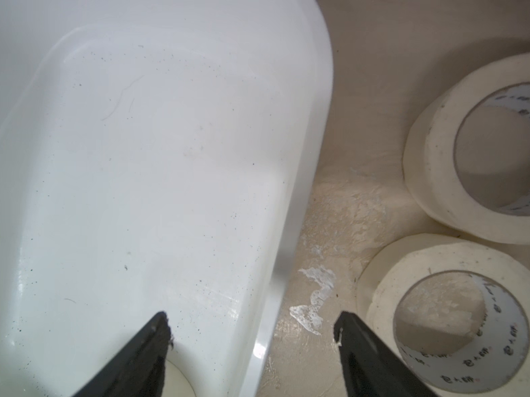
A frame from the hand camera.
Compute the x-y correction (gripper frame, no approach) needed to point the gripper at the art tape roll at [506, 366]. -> right by 0.172 m, down by 0.078 m
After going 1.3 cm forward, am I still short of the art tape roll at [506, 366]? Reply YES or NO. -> YES
